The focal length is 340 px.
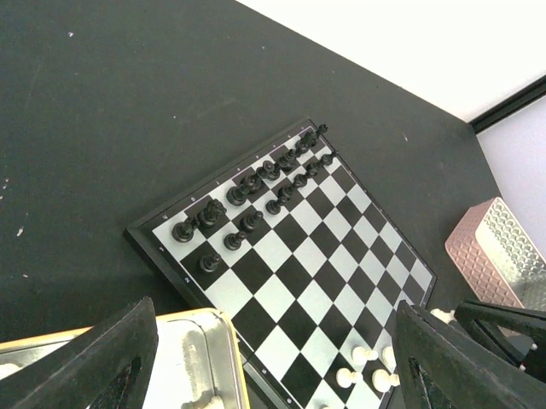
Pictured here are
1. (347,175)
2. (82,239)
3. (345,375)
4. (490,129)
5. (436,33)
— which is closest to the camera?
(82,239)

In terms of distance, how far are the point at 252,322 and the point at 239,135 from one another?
0.677 feet

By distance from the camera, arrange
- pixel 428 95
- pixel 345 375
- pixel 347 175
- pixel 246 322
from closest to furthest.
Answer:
pixel 246 322 → pixel 345 375 → pixel 347 175 → pixel 428 95

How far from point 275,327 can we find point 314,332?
0.043 metres

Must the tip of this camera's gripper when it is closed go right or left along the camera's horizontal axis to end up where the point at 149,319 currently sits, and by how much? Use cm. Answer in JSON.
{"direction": "left", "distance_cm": 3.6}

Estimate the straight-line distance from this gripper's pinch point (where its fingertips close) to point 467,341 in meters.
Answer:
0.048

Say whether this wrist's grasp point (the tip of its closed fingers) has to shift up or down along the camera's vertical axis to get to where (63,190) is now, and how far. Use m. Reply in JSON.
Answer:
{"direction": "up", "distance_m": 0.046}

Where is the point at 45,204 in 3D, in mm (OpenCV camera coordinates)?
(-171, -1, 248)

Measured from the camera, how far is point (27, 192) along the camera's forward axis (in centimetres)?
24.5

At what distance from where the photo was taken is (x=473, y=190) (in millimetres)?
668

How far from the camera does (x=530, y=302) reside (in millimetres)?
555

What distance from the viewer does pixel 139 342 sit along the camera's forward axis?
0.285ft

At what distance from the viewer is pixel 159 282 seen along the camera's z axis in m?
0.268

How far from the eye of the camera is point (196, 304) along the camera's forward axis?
0.861ft

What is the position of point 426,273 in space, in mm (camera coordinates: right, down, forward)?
(200, 88, 438)

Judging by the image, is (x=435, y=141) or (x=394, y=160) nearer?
(x=394, y=160)

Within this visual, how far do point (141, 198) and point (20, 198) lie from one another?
85mm

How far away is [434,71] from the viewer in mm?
705

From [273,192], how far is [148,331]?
0.265 m

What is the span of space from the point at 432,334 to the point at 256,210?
26.3 cm

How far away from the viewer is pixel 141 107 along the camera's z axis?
329mm

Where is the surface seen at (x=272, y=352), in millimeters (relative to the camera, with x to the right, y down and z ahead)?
(-1, 122, 278)

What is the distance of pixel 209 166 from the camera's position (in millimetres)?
342

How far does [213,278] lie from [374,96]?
0.478 meters

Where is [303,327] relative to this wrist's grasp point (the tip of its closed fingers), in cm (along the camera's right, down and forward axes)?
(2.6, 7.7, 20.8)

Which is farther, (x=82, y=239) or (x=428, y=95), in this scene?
(x=428, y=95)

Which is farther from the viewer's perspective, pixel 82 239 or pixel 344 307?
pixel 344 307
